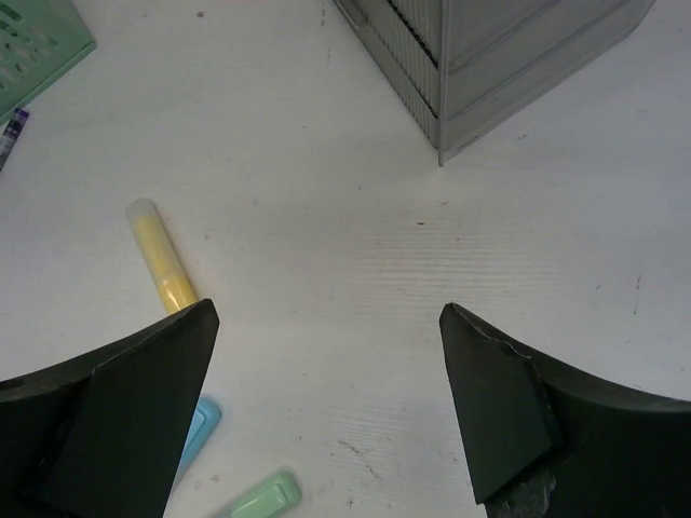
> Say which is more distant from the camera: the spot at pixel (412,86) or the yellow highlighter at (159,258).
The yellow highlighter at (159,258), it's more distant.
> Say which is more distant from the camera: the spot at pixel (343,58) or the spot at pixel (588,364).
The spot at pixel (343,58), it's more distant.
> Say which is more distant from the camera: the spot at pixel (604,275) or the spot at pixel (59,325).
The spot at pixel (59,325), it's more distant.
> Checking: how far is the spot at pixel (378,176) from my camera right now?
0.308 m from the camera.
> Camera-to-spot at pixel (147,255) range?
Roughly 0.326 m from the viewpoint.
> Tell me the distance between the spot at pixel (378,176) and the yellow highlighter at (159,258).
Just about 0.177 m.
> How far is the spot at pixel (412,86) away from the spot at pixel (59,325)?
Looks like 0.334 m.
